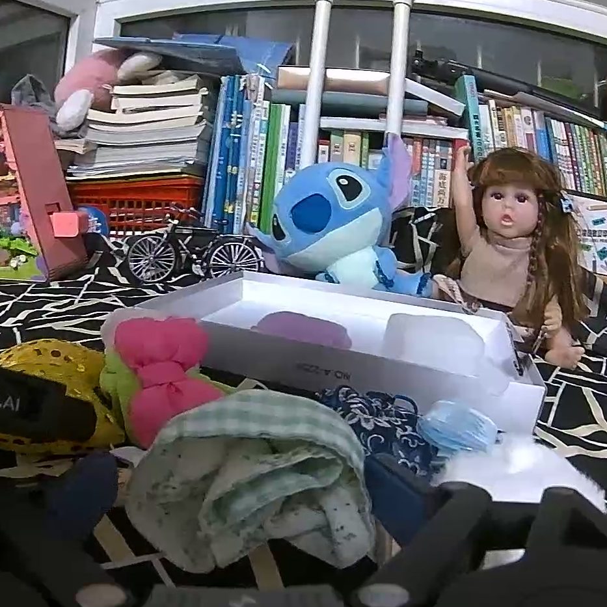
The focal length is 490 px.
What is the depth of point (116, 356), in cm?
22.9
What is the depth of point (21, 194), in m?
0.56
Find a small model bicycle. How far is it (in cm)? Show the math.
Location: (153, 256)
Edges: (126, 254), (253, 242)
Span in the image = sqrt((253 - 126)**2 + (254 - 242)**2) = 128 px
True span ~ 16.6 cm
Distance = focal length * true span / span in the image = 490 * 16.6 / 128 = 63.5 cm
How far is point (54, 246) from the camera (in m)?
0.60
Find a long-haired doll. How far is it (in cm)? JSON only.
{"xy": [515, 224], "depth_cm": 44.1}
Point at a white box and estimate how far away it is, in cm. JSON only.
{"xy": [233, 304], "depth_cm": 52.9}
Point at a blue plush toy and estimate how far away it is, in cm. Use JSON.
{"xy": [331, 218], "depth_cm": 49.9}
